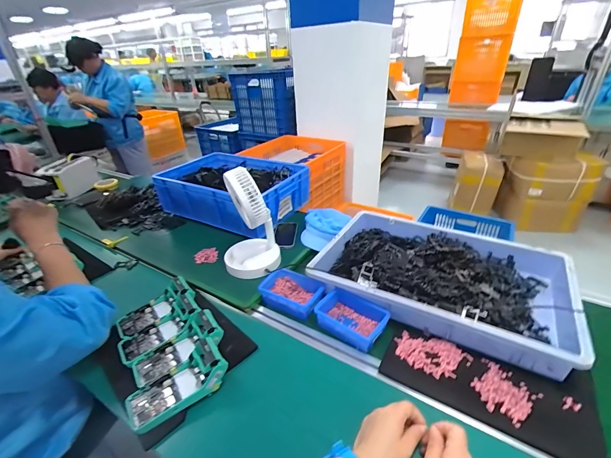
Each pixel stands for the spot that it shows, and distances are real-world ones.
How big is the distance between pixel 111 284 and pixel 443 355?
902 mm

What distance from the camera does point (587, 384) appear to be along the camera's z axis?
54.7 centimetres

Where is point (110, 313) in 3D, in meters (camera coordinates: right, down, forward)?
(-0.401, 0.174, 0.625)

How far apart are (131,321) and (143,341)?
0.254 ft

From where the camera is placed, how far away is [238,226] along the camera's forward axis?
1.009 metres

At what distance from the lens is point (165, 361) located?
0.594 meters

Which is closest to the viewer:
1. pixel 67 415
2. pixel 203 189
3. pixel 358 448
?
pixel 358 448

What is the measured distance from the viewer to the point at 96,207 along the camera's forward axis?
4.070 ft

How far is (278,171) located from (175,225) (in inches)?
16.88

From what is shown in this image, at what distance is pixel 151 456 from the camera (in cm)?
74.7

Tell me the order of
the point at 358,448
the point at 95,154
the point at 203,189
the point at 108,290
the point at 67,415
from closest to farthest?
the point at 358,448 < the point at 67,415 < the point at 108,290 < the point at 203,189 < the point at 95,154

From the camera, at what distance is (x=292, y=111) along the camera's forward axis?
1870 mm

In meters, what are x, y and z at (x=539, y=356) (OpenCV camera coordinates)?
(0.429, 0.233, 0.556)

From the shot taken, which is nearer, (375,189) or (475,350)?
(475,350)

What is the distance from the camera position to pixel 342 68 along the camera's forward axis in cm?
179.2

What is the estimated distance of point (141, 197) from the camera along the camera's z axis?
1.237 m

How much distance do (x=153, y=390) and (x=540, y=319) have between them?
80.3 cm

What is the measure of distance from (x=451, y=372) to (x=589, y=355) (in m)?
0.218

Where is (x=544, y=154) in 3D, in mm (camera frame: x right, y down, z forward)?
(1695, -531, 2148)

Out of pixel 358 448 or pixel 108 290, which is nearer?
pixel 358 448

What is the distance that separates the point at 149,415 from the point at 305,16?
182.7 cm

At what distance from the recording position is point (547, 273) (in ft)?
2.603

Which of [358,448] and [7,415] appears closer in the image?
[358,448]
